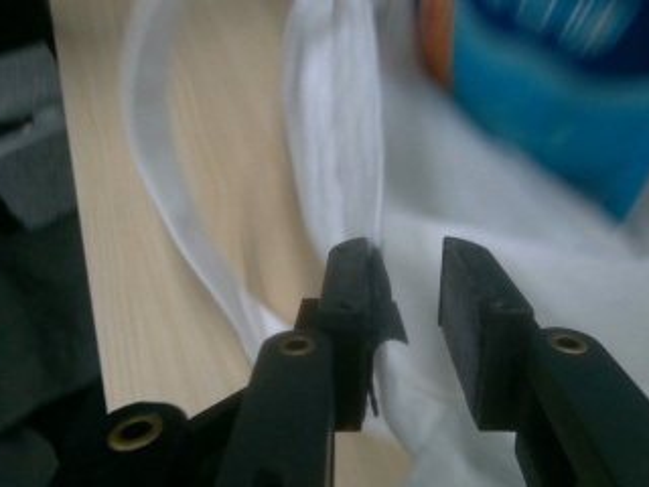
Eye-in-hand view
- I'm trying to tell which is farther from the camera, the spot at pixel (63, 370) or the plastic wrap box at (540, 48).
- This image doesn't seem to have a plastic wrap box in it.
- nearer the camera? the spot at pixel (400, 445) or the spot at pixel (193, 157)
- the spot at pixel (400, 445)
